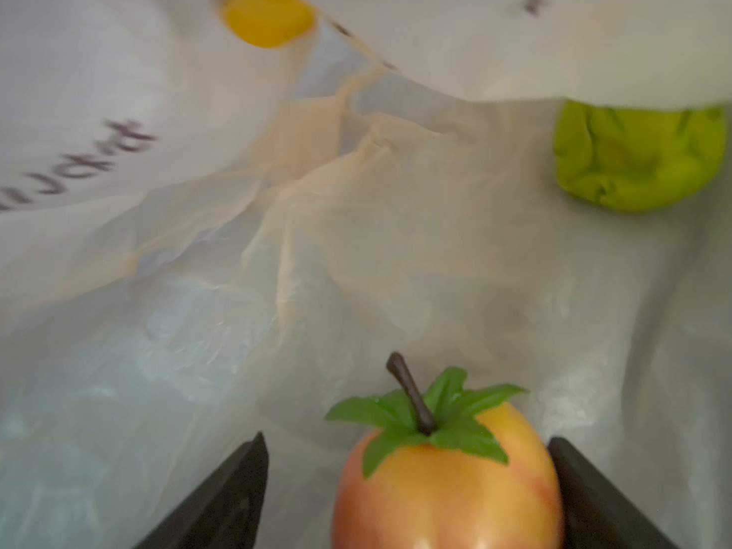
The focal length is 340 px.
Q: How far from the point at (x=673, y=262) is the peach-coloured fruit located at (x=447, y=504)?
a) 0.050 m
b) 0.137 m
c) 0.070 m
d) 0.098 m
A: b)
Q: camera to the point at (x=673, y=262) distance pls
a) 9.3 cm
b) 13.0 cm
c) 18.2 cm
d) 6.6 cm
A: b)
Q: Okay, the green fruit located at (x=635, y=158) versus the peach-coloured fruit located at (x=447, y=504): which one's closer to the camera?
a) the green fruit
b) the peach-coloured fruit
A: b)
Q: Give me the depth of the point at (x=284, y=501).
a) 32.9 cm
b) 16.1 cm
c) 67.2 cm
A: b)
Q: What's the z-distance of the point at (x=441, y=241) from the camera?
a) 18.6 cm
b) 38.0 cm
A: a)
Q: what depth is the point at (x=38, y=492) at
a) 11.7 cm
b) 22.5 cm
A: b)
